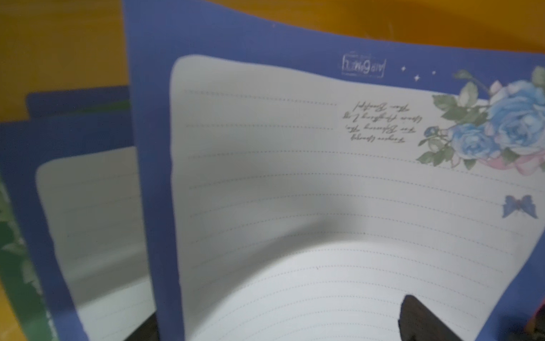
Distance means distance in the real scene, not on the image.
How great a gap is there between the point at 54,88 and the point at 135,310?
91mm

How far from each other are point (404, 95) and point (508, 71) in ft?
0.110

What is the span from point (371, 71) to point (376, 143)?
0.028 metres

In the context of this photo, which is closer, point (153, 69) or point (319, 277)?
point (153, 69)

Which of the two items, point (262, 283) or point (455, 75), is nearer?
point (455, 75)

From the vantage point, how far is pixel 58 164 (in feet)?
0.288

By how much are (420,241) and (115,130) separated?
0.145 metres

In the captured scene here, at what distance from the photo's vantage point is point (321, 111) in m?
0.096

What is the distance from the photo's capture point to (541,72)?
0.077 metres

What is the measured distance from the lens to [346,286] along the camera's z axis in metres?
0.133

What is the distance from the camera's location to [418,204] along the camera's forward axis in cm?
11.2

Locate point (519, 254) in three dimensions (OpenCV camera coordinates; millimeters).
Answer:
(116, 37, 103)

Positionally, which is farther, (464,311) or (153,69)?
(464,311)

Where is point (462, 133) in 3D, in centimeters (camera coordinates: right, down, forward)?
(8.4, -1.5, 9.9)

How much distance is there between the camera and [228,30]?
0.068 metres

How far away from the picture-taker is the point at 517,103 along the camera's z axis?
0.081 metres

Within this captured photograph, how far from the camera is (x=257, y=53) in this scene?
0.241 ft

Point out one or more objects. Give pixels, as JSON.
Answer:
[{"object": "top blue floral sheet", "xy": [320, 179]}]
